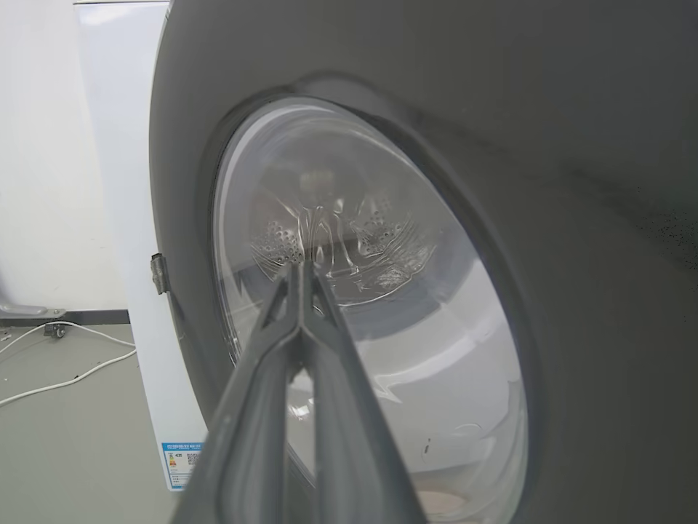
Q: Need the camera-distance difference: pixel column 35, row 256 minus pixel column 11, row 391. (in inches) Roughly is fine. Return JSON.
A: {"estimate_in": 6}
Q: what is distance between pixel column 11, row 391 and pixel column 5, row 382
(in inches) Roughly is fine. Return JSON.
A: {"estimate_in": 2}
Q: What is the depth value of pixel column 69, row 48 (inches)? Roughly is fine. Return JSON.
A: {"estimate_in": 29}
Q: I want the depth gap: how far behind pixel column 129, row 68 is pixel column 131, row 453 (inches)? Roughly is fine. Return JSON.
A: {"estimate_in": 13}
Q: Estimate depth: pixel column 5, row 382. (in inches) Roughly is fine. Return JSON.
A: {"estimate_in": 32}
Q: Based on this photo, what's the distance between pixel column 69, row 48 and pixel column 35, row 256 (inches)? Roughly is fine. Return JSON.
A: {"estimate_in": 23}
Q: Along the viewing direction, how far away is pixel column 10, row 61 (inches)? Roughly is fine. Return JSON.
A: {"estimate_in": 29}
